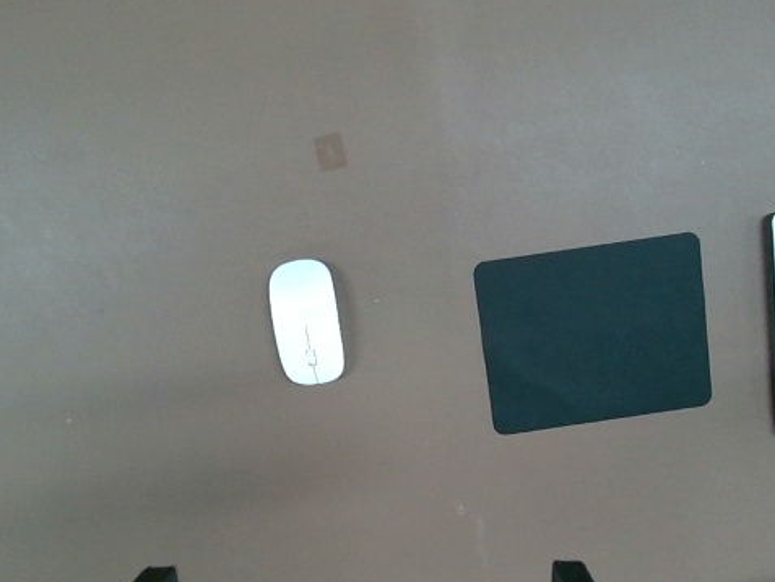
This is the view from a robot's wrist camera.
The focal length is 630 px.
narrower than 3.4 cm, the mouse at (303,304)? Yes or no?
no
